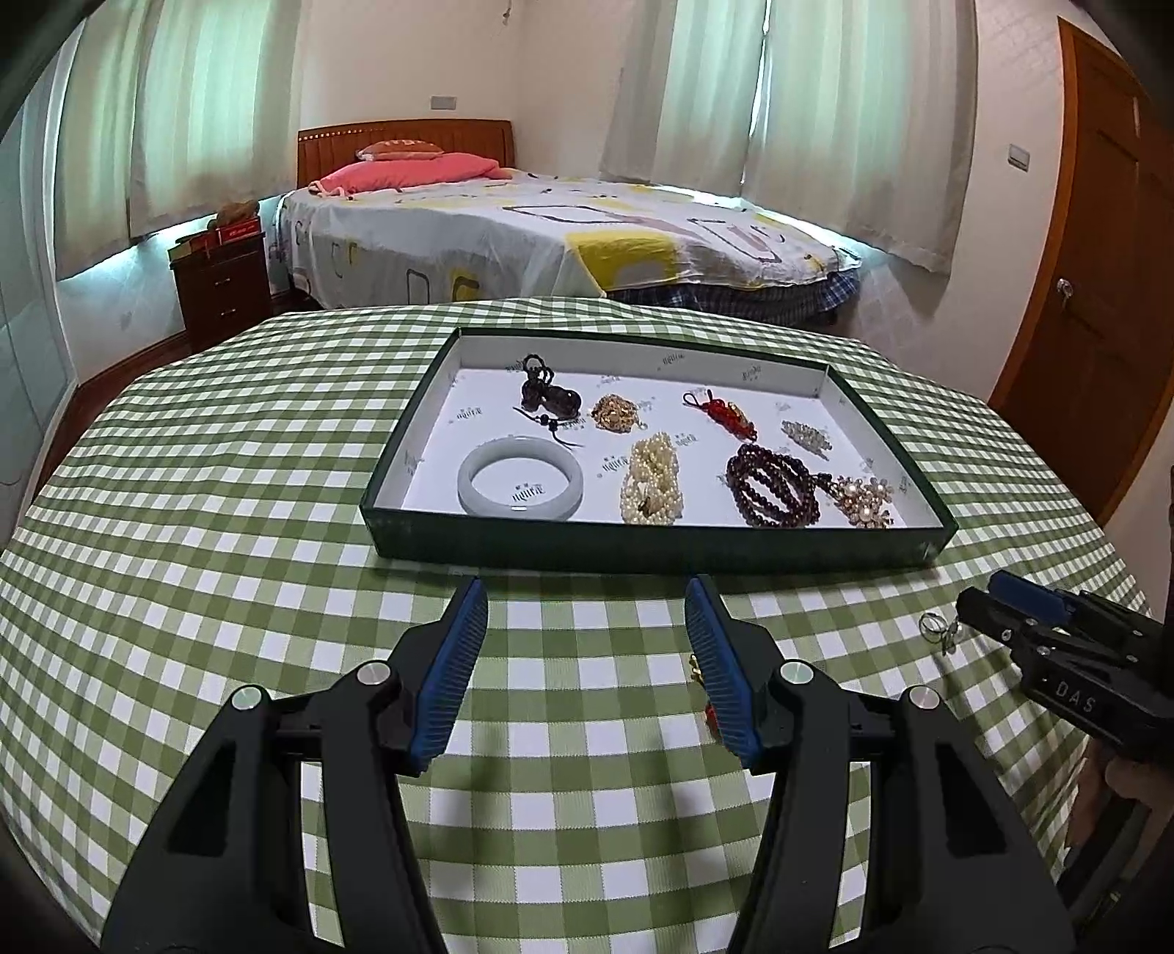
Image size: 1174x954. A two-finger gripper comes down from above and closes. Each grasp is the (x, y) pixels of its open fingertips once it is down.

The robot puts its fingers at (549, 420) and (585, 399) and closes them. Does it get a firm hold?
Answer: Yes

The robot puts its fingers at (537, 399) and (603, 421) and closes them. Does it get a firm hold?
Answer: No

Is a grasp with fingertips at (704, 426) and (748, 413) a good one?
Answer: Yes

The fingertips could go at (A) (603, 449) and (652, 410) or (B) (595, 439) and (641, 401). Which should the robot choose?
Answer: B

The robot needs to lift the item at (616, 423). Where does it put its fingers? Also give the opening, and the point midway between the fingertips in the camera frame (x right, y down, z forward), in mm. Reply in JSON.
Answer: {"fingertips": [[604, 445], [630, 395]], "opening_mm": 73, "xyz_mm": [21, -39, 316]}

